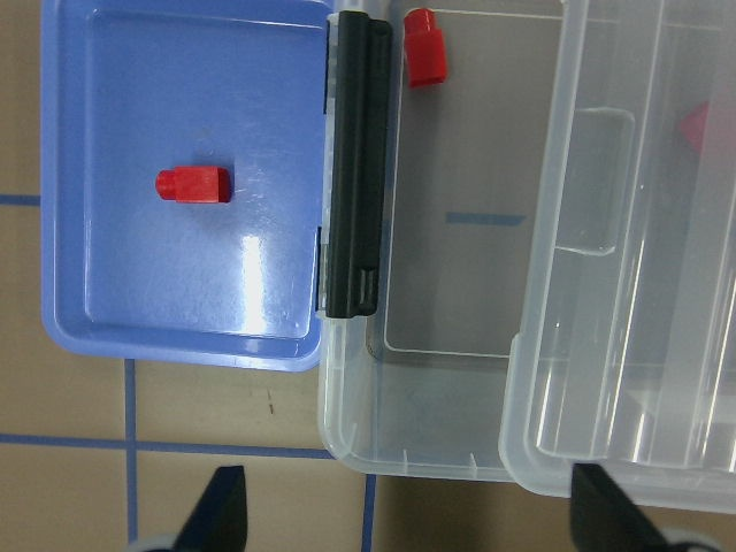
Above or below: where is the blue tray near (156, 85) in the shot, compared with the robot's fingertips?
above
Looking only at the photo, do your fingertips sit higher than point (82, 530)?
yes
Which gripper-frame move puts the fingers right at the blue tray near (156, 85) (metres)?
left 0.204, up 0.196 and forward 0.338
